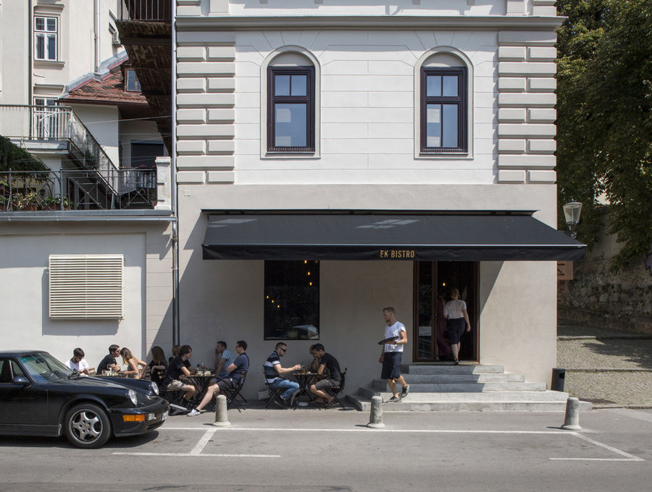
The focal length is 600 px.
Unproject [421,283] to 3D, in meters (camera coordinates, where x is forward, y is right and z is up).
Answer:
(13.23, 2.10, -0.84)

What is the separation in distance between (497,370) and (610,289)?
14.5 meters

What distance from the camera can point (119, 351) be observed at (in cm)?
1227

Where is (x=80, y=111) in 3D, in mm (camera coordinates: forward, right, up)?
(24969, -10223, 5632)

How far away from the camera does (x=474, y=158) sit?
13102 mm

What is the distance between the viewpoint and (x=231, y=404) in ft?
39.6

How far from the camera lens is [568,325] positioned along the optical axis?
25828 millimetres

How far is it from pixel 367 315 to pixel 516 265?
3441 millimetres

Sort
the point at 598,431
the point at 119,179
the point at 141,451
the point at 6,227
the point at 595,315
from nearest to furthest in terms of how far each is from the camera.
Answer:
the point at 141,451
the point at 598,431
the point at 6,227
the point at 119,179
the point at 595,315

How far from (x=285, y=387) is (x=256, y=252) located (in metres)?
2.71

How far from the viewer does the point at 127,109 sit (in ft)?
83.7

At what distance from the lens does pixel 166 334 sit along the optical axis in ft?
41.6

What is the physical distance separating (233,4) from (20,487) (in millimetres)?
10428

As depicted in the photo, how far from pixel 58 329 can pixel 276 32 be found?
7.92 meters

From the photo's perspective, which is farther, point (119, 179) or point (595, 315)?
point (595, 315)

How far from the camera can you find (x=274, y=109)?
519 inches

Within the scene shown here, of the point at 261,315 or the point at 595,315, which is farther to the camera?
the point at 595,315

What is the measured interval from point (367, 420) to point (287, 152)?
19.4ft

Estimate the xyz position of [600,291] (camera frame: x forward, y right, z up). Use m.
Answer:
(25.56, 11.73, -1.96)

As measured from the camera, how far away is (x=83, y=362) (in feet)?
38.9

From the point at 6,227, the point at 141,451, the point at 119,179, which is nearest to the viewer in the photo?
the point at 141,451

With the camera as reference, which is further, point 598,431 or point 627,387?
point 627,387

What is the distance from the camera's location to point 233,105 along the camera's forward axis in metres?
13.0
